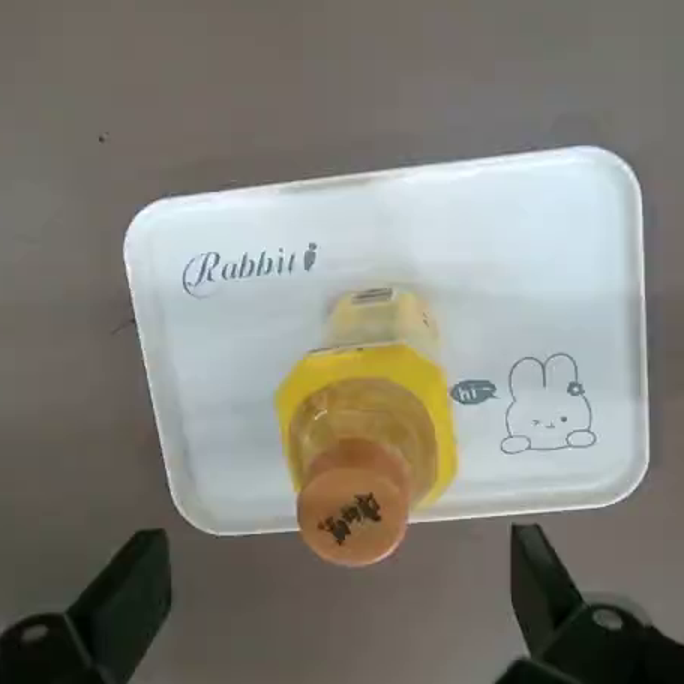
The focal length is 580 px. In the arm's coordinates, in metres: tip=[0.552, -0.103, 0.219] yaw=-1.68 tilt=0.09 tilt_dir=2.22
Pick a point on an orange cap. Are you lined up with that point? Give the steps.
Orange cap: pixel (353, 521)
Spot straight below the gripper: (345, 529)
Gap right in the picture ≈ 0.002 m
Gap up in the picture ≈ 0.005 m
Picture right, in the arm's axes = (cos(yaw), sin(yaw)) = (cos(-1.68), sin(-1.68)) = (-0.109, -0.994)
Picture up, in the arm's axes = (-sin(yaw), cos(yaw)) = (0.994, -0.109)
Move = gap right · picture right + gap up · picture up = 0.002 · (-0.109, -0.994) + 0.005 · (0.994, -0.109) = (0.005, -0.003) m
New position = tip + move = (0.552, -0.103) + (0.005, -0.003) = (0.557, -0.106) m
Distance to move = √(0.005² + (-0.003)²) = 0.006 m
Lined up (within 0.02 m)? 0.006 < 0.02, so yes
